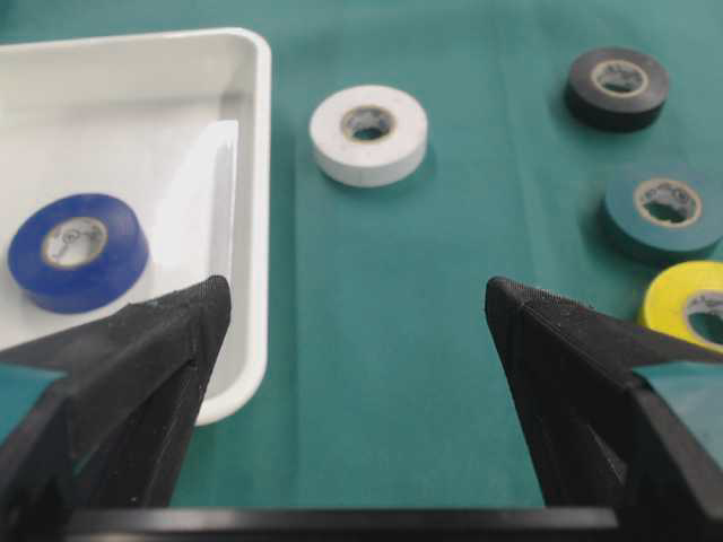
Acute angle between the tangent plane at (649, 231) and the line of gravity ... 89 degrees
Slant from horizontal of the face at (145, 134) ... 0 degrees
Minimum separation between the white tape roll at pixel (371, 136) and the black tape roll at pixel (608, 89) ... 100 millimetres
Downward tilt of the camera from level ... 54 degrees
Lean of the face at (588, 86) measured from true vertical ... 87 degrees
